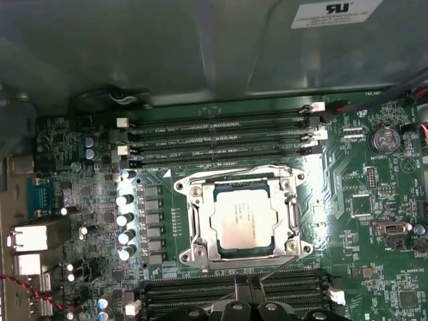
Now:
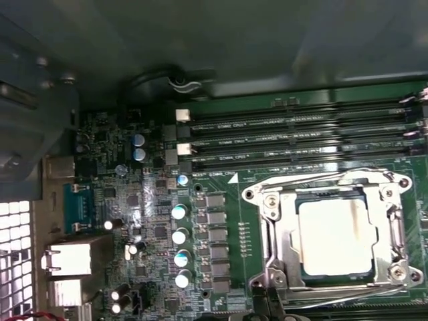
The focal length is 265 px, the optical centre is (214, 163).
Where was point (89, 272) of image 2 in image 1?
[46, 248]
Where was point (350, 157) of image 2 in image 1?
[260, 156]
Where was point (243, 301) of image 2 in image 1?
[175, 271]
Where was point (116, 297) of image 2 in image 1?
[71, 269]
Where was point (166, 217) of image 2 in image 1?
[113, 204]
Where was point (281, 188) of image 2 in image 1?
[204, 181]
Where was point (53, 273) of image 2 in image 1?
[17, 249]
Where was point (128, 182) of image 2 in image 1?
[81, 176]
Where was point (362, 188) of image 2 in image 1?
[266, 181]
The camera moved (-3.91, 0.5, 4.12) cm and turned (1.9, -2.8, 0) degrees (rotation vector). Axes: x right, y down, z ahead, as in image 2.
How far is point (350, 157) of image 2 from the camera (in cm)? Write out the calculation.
Match in image 1: (260, 156)
Lens distortion: small
Corrected for the turn = (260, 156) rotated by (-1.9, 2.8, 0) degrees = (273, 165)
Disparity in x = 273 − 350 = -77 px
Pixels from centre = 273 − 214 = 59 px
Depth = (focal length × move right − pixels from centre × move ahead) ÷ disparity = (265 × (-3.91) − 59 × 4.12) ÷ (-77) = (-1036.15 − 243.08) ÷ (-77) = -1279.23 ÷ (-77) = 16.6 cm
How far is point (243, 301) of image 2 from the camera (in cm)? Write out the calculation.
Match in image 1: (175, 271)
Lens distortion: small
Corrected for the turn = (175, 271) rotated by (-1.9, 2.8, 0) degrees = (188, 281)
Disparity in x = 188 − 243 = -55 px
Pixels from centre = 188 − 214 = -26 px
Depth = (focal length × move right − pixels from centre × move ahead) ÷ disparity = (265 × (-3.91) − (-26) × 4.12) ÷ (-55) = (-1036.15 − (-107.12)) ÷ (-55) = -929.03 ÷ (-55) = 16.9 cm
